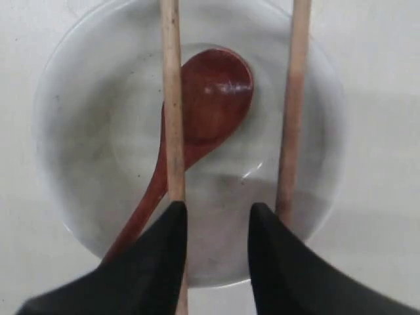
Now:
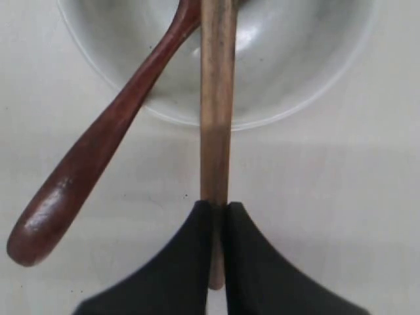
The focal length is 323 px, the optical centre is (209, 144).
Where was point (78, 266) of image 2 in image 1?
out of view
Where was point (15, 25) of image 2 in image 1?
[21, 149]
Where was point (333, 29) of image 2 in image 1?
[301, 190]
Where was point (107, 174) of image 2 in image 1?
hidden
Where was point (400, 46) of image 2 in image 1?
[384, 167]
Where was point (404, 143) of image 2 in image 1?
[387, 255]
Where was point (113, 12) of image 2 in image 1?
[100, 161]
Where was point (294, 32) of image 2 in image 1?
[272, 166]
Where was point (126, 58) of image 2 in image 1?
[111, 209]
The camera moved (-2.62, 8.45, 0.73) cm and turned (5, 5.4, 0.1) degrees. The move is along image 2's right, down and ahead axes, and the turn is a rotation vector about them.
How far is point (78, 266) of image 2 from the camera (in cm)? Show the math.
Same point in image 1: out of view, so can't triangulate
Depth by eye ≈ 20.0 cm
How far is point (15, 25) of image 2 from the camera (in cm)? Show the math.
Same point in image 1: (21, 149)
Lens distortion: small
With the camera's turn undone = (21, 149) rotated by (-5, -5.4, -0.1) degrees = (-23, 179)
Shift in y = 179 − 25 = 154 px
Pixels from centre = 179 − 144 = 35 px
Depth = (focal length × move down − pixels from centre × move ahead) ÷ shift = (323 × 8.45 − 35 × 0.73) ÷ 154 = (2729.35 − 25.55) ÷ 154 = 2703.8 ÷ 154 = 17.6 cm
